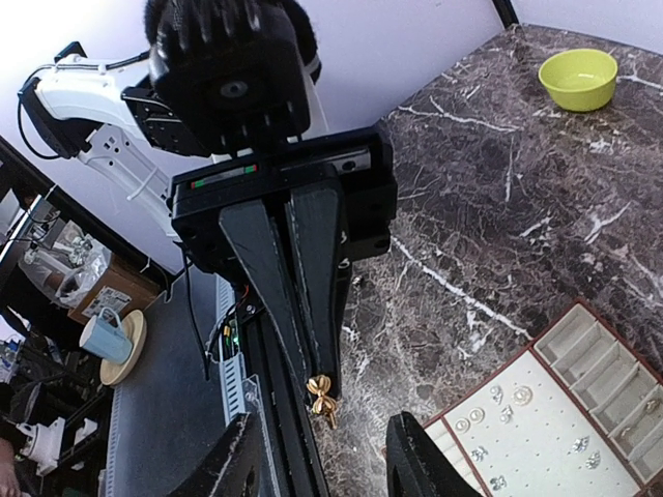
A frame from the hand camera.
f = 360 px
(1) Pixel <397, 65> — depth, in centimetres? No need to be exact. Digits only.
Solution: 65
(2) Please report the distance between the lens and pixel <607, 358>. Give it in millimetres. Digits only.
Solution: 198
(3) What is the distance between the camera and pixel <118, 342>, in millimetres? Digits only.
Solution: 670
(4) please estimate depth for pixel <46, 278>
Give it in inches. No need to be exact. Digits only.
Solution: 40
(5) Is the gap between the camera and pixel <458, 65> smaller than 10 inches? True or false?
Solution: False
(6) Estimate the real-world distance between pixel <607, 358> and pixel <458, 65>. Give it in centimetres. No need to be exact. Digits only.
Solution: 61
